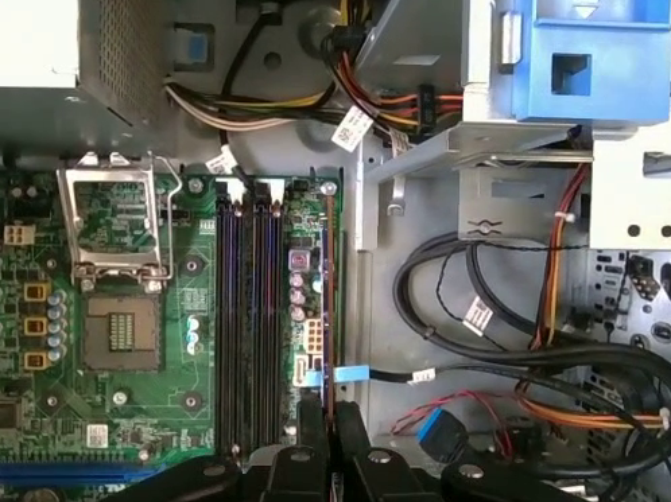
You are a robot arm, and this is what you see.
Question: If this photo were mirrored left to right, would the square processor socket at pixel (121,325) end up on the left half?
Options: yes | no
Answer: no

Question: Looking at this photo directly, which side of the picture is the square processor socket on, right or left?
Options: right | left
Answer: left

